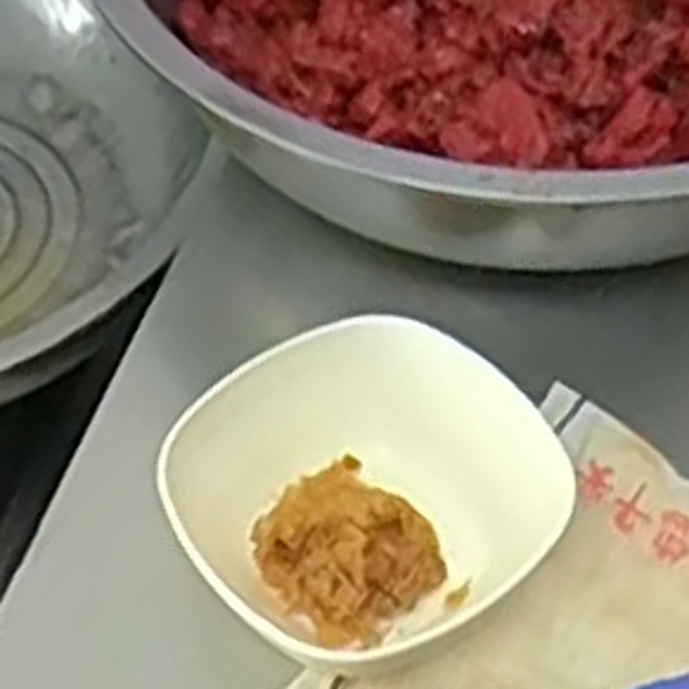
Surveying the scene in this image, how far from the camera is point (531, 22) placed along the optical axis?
0.66m

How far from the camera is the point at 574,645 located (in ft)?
1.82

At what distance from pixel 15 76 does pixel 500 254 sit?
0.44m

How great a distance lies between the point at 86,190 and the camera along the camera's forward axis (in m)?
0.91

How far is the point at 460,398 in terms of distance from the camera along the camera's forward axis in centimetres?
58.9

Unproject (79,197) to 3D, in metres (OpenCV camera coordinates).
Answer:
(-0.161, -0.089, 0.908)

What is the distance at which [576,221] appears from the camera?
640mm

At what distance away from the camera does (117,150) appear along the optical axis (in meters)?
0.92

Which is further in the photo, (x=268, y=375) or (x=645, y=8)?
(x=645, y=8)

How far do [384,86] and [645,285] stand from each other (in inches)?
5.72

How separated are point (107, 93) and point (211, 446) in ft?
1.42

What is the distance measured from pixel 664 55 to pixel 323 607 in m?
0.29

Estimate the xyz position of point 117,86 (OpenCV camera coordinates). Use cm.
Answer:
(-14.4, -16.3, 94.8)

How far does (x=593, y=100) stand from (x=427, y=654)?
25.5 cm

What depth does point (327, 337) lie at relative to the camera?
58.8 centimetres

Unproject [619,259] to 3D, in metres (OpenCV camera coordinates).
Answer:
(0.118, -0.037, 0.650)

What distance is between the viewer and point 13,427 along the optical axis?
2.667ft

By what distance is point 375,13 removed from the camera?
0.68 metres

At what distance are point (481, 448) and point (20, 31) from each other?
521mm
